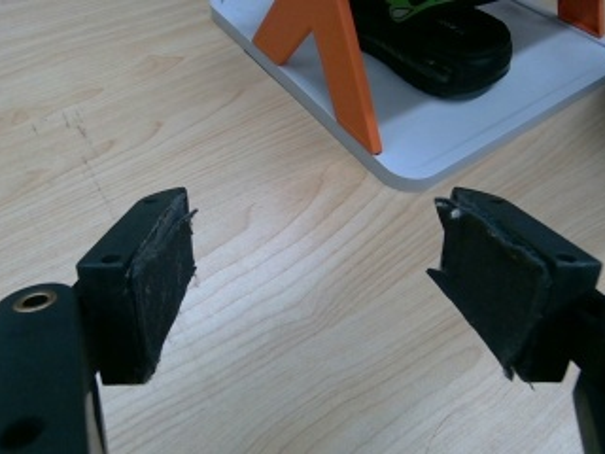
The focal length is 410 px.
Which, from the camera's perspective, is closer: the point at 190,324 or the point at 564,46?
the point at 190,324

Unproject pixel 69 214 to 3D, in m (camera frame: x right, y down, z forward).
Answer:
(-0.135, -0.007, 0.232)

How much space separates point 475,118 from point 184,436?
0.842 feet

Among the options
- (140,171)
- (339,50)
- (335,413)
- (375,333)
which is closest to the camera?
(335,413)

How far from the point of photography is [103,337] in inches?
2.96

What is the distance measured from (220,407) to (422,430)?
8.8cm

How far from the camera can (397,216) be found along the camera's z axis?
241 millimetres

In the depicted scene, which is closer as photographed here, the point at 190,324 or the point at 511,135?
the point at 190,324

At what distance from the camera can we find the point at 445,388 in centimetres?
18.7

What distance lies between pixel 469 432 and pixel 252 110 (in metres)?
0.231

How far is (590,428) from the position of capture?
0.069m

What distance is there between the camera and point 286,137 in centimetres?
27.5

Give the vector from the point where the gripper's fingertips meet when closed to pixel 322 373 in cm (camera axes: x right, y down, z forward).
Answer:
(0.7, 7.2, 8.0)

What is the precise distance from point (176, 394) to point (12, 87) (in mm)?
264

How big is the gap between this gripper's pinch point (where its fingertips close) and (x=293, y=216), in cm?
13.0

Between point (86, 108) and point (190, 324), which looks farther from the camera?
point (86, 108)

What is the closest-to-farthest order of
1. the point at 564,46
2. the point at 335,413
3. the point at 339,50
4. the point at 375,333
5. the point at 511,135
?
the point at 335,413 → the point at 375,333 → the point at 339,50 → the point at 511,135 → the point at 564,46

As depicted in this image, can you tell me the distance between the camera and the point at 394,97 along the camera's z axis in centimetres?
28.9

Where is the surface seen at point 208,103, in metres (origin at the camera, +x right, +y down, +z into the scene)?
(-0.067, -0.089, 0.293)

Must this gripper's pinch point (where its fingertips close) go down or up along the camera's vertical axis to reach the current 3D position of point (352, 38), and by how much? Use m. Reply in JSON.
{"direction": "up", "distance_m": 0.098}

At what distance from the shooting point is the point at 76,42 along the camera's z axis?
331 millimetres

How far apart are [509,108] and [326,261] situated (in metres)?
0.177

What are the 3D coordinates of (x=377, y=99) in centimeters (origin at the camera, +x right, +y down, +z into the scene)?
(5.2, -8.9, 28.7)

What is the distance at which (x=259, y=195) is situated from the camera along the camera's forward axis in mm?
245

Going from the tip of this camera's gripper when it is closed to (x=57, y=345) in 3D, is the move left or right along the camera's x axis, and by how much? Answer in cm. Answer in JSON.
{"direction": "left", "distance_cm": 3.8}

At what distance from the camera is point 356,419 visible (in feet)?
0.583

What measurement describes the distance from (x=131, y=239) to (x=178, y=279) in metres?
0.021
